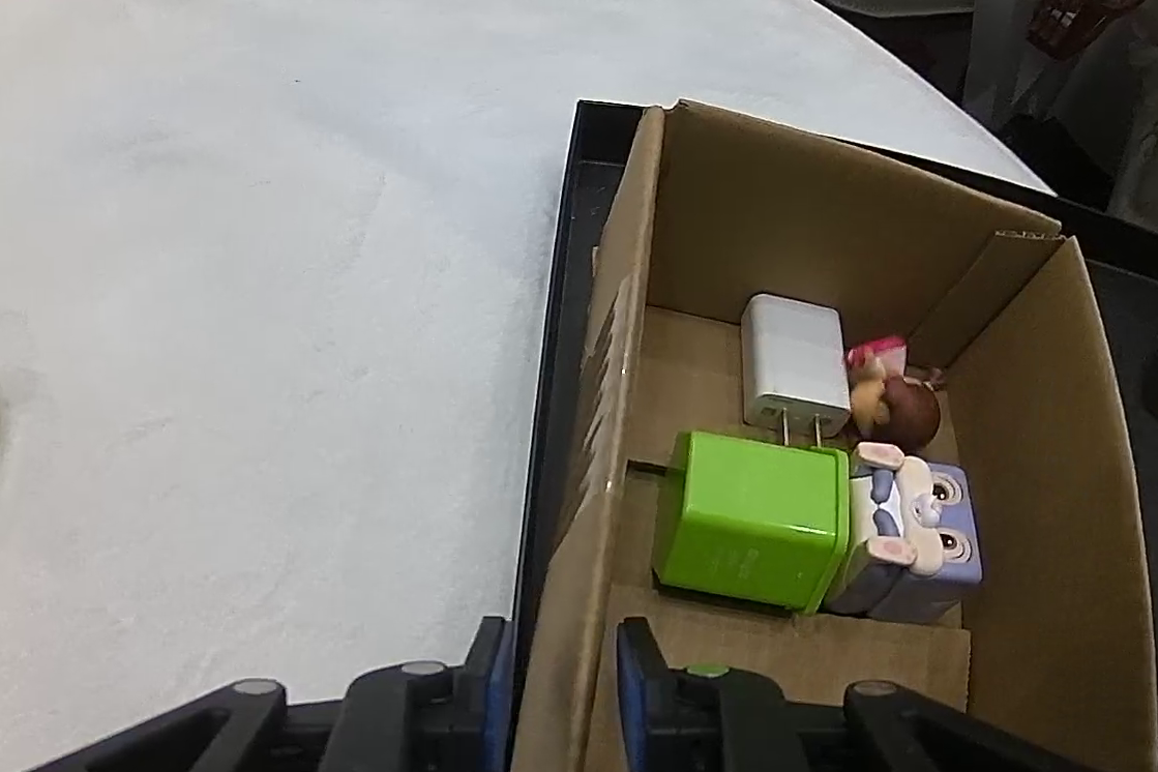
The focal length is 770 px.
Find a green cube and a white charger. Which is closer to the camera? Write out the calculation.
Green cube: at (747, 524), depth ~ 20.7 cm
White charger: at (794, 363), depth ~ 25.8 cm
Comparison: 20.7 < 25.8
Answer: green cube
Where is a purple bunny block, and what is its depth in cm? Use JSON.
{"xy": [923, 534], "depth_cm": 21.5}
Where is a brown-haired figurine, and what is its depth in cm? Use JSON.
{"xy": [892, 399], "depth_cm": 25.1}
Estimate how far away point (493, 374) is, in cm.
27.4
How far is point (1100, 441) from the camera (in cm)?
19.0
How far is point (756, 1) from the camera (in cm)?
42.3
